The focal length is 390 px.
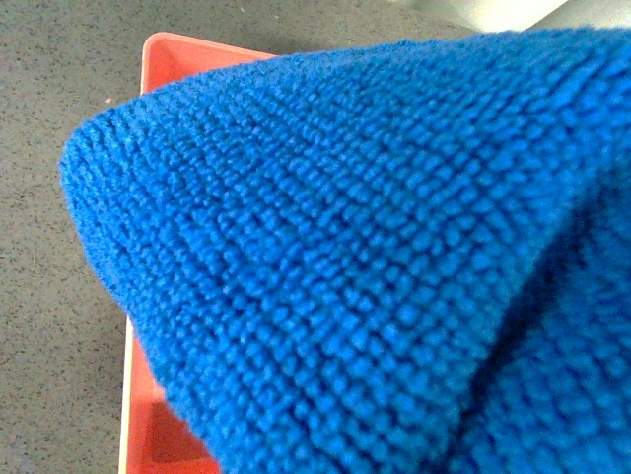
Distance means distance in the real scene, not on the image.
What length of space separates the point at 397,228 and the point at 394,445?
32mm

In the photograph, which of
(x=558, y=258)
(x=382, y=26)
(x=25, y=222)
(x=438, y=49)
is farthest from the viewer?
(x=382, y=26)

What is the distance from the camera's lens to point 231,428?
2.38 inches

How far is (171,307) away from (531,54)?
81 millimetres

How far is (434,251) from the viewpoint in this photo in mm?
61

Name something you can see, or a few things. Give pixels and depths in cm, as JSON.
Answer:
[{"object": "towel", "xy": [375, 266], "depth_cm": 6.3}]

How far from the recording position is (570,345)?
0.06 metres

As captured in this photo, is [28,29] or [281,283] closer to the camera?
[281,283]

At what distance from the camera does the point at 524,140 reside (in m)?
0.06

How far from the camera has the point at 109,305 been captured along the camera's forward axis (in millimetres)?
323

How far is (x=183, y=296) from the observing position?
7.3cm

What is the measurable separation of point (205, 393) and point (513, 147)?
0.06 metres

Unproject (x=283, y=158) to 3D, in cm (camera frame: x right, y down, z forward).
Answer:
(-0.6, -1.6, 7.8)

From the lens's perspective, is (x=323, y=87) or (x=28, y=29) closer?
(x=323, y=87)

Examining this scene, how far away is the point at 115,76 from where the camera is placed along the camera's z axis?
0.34 metres

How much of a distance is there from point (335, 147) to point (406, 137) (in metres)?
0.01

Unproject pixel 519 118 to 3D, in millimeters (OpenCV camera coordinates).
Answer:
(33, -20, 63)

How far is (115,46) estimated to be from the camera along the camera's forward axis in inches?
13.52
